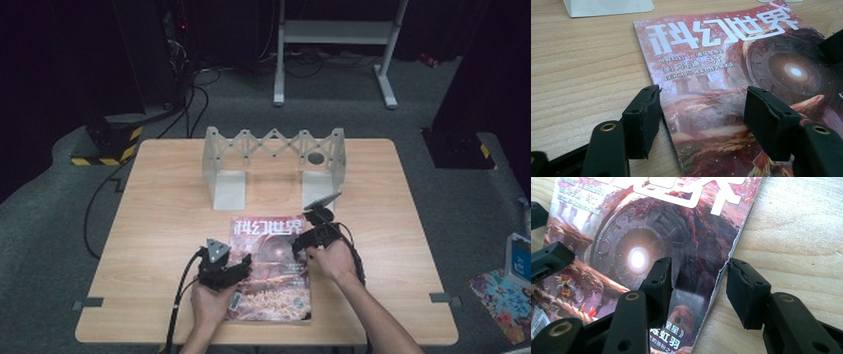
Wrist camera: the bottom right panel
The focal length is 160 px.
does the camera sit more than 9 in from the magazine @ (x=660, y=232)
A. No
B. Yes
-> A.
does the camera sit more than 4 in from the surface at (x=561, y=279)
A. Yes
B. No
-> A.
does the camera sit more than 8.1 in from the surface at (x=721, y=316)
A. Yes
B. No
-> B.
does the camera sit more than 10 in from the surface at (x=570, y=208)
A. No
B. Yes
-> A.
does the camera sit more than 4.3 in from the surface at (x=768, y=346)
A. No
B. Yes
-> A.
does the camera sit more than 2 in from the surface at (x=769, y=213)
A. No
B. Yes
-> B.
